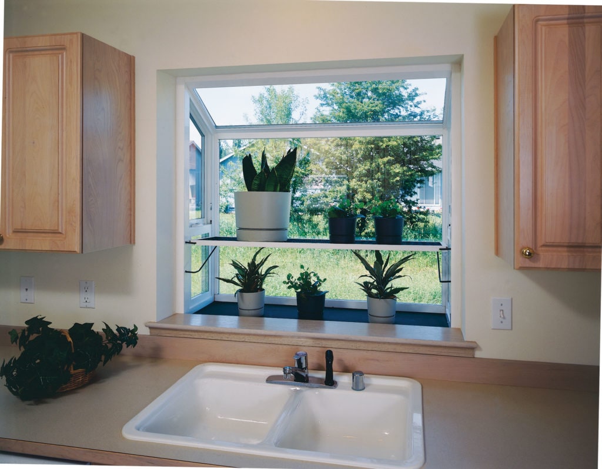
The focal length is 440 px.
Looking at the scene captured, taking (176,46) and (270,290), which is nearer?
(176,46)

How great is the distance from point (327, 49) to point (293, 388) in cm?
115

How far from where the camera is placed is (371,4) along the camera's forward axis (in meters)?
1.49

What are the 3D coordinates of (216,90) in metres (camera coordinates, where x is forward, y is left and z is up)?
(1.91, 0.37, 0.63)

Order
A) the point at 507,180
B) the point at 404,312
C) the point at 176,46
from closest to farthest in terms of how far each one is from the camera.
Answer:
the point at 507,180 → the point at 176,46 → the point at 404,312

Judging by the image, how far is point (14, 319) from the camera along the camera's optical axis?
1.83 meters

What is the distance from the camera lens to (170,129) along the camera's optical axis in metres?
1.75

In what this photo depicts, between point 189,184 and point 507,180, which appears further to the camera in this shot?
point 189,184

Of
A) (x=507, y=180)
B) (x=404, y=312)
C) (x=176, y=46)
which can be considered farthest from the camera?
(x=404, y=312)

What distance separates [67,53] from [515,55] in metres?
1.33

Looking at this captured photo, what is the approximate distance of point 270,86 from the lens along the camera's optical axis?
1.87m

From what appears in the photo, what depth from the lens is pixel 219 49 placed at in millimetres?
1601

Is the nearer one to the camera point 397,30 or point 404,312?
point 397,30

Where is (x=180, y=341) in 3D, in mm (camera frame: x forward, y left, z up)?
(1666, 456, -405)

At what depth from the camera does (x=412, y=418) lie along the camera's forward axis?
47.5 inches

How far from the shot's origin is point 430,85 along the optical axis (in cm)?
174

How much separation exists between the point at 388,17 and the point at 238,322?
122 cm

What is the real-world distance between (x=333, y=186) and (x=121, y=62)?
98 cm

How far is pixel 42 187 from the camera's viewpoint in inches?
56.2

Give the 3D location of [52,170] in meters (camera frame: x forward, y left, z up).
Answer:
(1.42, 0.80, 0.21)

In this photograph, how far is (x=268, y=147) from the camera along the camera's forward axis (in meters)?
2.02

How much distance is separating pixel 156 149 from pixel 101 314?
697 mm

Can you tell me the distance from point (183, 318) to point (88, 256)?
46cm
